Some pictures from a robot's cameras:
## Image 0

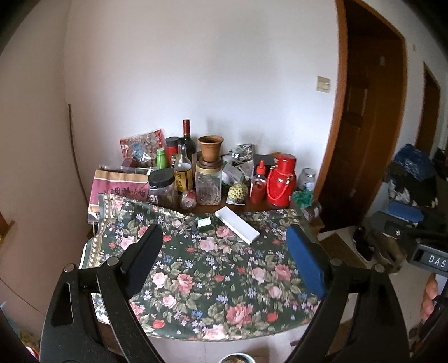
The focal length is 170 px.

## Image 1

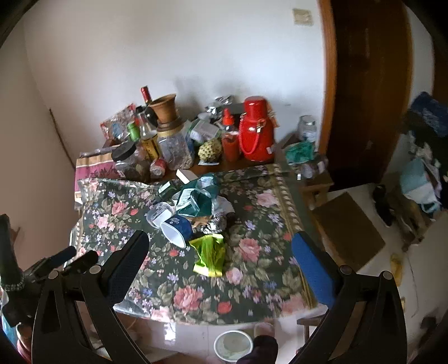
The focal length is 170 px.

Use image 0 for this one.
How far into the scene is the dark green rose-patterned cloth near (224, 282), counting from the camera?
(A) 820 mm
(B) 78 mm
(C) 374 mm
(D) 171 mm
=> (C) 374 mm
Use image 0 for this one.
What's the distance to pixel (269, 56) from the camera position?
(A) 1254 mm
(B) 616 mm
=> (B) 616 mm
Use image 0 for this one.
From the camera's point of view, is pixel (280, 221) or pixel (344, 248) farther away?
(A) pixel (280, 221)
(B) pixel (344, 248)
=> (B) pixel (344, 248)
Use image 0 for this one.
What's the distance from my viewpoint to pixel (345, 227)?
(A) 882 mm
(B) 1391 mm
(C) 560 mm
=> (B) 1391 mm
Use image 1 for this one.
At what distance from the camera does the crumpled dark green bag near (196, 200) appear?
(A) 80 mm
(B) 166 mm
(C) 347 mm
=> (C) 347 mm
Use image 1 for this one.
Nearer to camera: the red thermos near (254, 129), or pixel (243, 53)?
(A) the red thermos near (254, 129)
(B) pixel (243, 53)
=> (A) the red thermos near (254, 129)
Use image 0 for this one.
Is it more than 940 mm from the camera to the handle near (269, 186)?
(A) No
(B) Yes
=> (A) No
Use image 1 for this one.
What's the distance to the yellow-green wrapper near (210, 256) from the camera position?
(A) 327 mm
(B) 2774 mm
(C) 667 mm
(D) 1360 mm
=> (A) 327 mm
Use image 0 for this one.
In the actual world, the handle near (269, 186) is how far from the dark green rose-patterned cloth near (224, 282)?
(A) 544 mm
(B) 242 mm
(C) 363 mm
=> (C) 363 mm
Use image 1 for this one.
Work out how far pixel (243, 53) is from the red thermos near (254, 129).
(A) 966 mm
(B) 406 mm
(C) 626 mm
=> (B) 406 mm
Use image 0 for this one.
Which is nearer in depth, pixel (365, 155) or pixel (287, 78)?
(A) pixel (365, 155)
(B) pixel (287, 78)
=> (B) pixel (287, 78)
